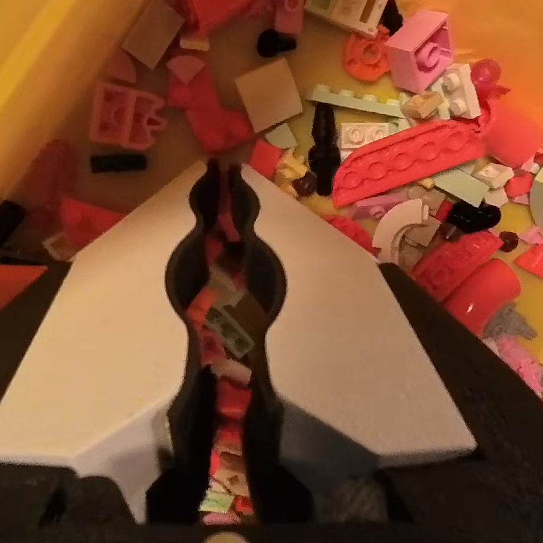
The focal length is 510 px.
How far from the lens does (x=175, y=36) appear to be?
13.2 cm

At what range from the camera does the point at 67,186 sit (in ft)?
0.463

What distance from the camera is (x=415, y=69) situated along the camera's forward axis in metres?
0.143

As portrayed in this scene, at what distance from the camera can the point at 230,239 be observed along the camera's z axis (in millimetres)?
158

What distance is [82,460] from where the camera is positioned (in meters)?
0.064

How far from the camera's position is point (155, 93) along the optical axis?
0.455ft

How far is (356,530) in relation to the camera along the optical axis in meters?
0.057

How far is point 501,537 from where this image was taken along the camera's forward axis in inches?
2.44
